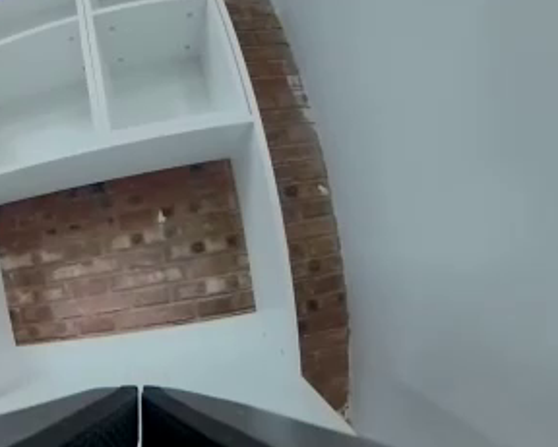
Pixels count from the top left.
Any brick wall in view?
yes
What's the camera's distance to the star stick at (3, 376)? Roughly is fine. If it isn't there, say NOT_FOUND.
NOT_FOUND
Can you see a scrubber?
no
